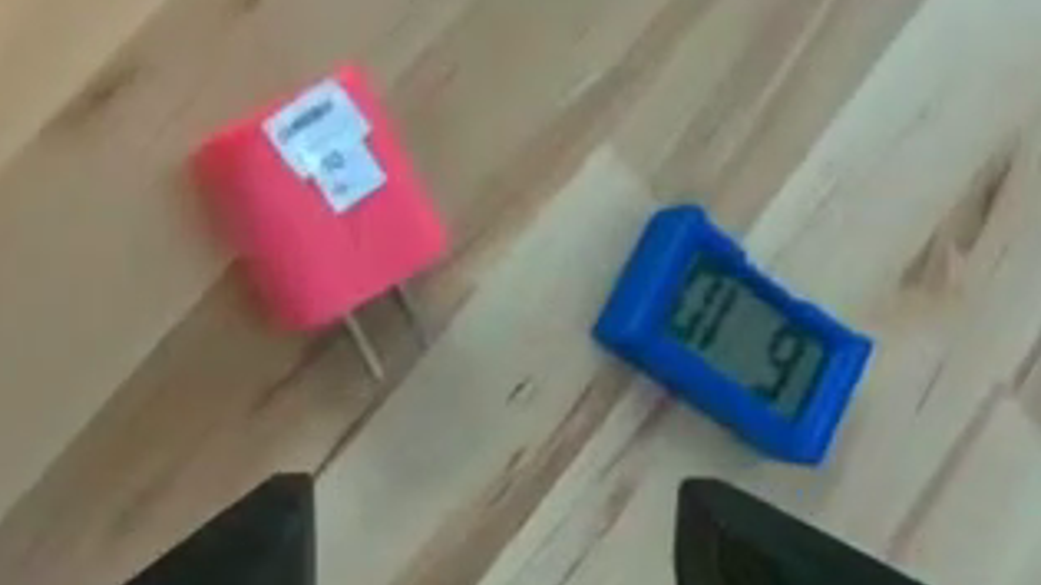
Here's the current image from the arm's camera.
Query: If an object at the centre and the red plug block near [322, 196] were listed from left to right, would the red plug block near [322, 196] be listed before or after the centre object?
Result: before
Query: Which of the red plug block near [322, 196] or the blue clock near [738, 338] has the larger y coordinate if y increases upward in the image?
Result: the red plug block
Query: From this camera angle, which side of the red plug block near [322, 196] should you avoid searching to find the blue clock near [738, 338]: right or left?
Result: left
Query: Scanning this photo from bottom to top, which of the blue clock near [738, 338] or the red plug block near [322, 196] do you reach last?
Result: the red plug block
